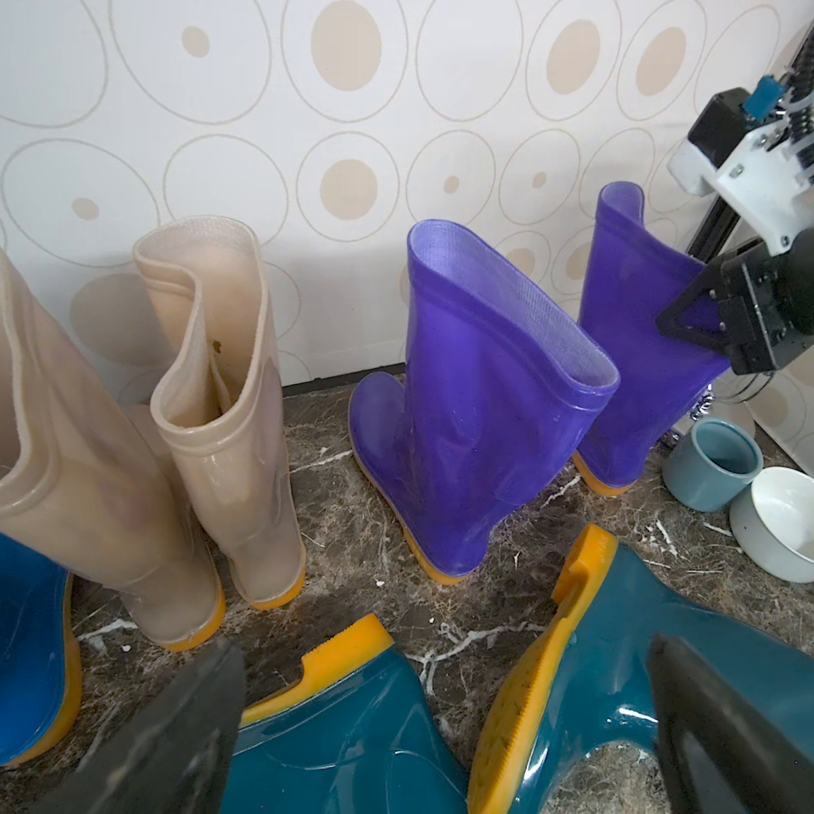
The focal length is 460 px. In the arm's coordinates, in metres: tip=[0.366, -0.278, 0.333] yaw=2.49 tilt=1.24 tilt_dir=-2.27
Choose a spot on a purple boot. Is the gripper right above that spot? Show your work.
Purple boot: at (464, 439)
Where the gripper would land: (377, 809)
Offset right in the picture: about 0.033 m
Offset up in the picture: about 0.168 m
Picture right, in the arm's axes = (cos(yaw), sin(yaw)) = (cos(2.49), sin(2.49)) = (-0.795, 0.606)
Picture up, in the arm's axes = (-sin(yaw), cos(yaw)) = (-0.606, -0.795)
Move = offset right * picture right + offset up * picture up = 0.033 * (-0.795, 0.606) + 0.168 * (-0.606, -0.795) = (-0.128, -0.114) m
New position = tip + move = (0.366, -0.278) + (-0.128, -0.114) = (0.238, -0.392) m
Distance to move = sqrt((-0.128)^2 + (-0.114)^2) = 0.171 m
Lined up (within 0.02 m)? 0.171 >= 0.02, so no
